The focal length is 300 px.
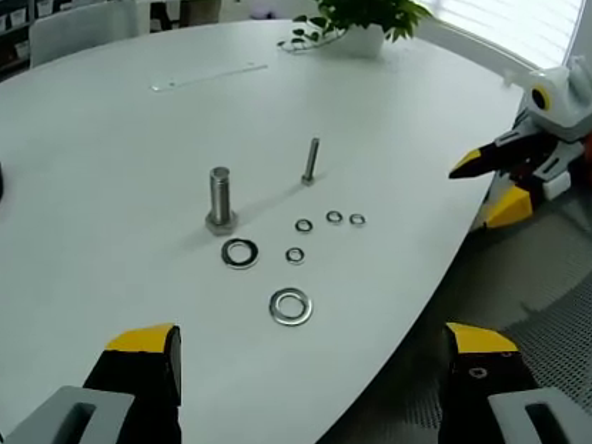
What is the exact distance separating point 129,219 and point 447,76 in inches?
46.95

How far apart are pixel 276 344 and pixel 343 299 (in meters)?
0.076

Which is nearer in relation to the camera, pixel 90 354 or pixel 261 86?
pixel 90 354

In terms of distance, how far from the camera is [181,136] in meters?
0.415

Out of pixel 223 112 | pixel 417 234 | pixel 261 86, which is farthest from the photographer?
pixel 261 86

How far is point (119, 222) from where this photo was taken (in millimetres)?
287

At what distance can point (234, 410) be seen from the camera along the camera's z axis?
18.6cm

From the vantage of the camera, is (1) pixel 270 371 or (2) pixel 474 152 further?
(2) pixel 474 152

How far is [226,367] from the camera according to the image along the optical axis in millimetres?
208

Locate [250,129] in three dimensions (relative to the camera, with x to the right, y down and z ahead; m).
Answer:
(-0.072, -0.144, 0.451)

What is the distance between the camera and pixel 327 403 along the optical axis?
0.198 m

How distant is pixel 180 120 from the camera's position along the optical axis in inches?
17.51

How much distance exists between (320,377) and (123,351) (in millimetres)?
169

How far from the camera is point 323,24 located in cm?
84.9

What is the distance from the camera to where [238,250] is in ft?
0.946

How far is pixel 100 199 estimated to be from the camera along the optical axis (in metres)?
0.303

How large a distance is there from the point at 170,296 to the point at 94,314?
0.074 m

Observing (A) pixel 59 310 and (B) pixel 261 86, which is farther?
(B) pixel 261 86

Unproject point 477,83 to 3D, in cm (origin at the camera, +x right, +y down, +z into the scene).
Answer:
(80.3, -59.7, 105.6)

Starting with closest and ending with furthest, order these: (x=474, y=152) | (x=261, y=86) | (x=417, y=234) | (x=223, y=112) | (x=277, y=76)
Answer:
(x=474, y=152)
(x=417, y=234)
(x=223, y=112)
(x=261, y=86)
(x=277, y=76)

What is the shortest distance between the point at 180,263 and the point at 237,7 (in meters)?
3.347

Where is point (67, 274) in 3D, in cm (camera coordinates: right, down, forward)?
(-22.1, 5.6, 22.9)

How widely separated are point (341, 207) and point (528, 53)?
271.1 cm
